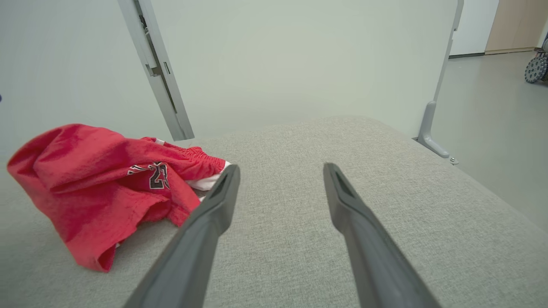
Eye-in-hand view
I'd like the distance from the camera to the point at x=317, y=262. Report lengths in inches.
Its depth is about 7.8 in.
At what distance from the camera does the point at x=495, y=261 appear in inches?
The camera is 7.1 in from the point at x=495, y=261.
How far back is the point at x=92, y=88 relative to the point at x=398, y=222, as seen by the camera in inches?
Roughly 16.3 in.
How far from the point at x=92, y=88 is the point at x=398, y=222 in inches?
That's roughly 33.7 in.
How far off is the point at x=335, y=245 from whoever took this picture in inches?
8.2 in.
